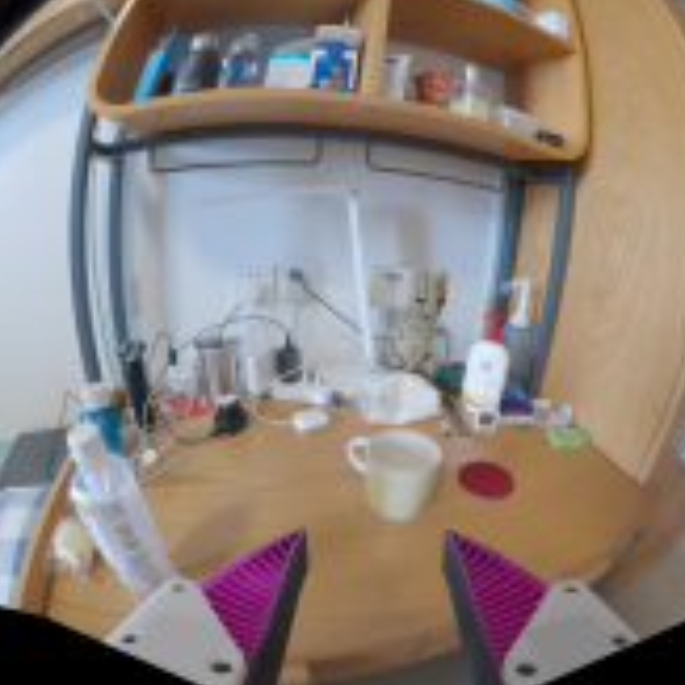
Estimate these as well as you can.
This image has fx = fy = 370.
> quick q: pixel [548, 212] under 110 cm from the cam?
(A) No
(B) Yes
(B) Yes
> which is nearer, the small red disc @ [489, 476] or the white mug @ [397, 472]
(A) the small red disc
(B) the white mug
(B) the white mug
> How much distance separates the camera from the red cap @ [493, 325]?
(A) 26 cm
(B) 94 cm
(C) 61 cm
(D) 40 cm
(C) 61 cm
